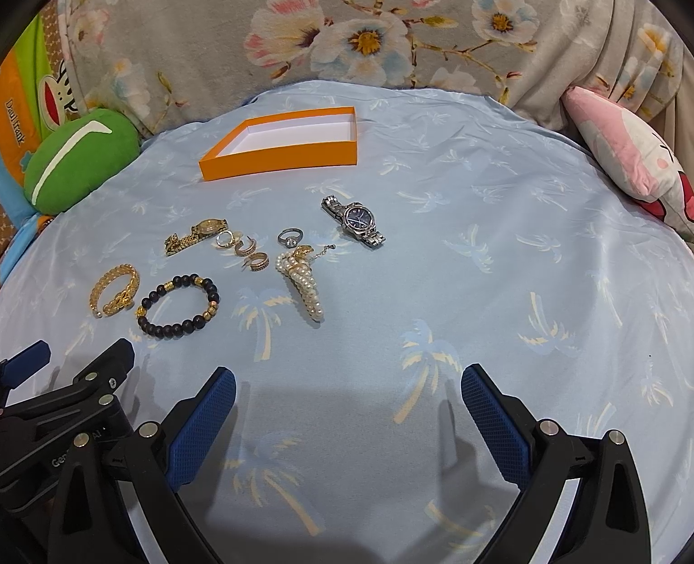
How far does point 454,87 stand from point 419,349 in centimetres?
65.0

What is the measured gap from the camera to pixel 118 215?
296 mm

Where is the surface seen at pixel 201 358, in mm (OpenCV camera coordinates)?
(-86, 44, 144)

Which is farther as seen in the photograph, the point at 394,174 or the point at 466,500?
the point at 394,174

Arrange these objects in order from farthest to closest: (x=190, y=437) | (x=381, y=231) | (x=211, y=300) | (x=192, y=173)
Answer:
(x=192, y=173)
(x=381, y=231)
(x=211, y=300)
(x=190, y=437)

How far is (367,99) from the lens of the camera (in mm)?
470

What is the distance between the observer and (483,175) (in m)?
0.30

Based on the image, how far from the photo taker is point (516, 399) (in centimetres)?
7.8

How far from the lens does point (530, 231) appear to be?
0.714 feet

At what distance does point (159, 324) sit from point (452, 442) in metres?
0.19

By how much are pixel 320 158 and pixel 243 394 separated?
0.28 m

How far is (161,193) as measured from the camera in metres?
0.32

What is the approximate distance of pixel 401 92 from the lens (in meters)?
0.50

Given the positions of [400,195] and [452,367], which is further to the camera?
[400,195]

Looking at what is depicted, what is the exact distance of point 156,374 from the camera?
135 mm

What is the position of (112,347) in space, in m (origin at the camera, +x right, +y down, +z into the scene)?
(-0.128, 0.034, 0.110)

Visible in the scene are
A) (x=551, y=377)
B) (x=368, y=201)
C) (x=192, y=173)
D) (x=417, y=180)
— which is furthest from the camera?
(x=192, y=173)

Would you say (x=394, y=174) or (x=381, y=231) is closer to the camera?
(x=381, y=231)

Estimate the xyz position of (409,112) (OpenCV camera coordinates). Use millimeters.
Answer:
(114, -314, 441)

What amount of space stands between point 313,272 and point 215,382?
0.354ft

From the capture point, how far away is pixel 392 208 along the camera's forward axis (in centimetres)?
24.3

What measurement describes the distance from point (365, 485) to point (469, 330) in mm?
101

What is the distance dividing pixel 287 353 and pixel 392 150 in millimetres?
317
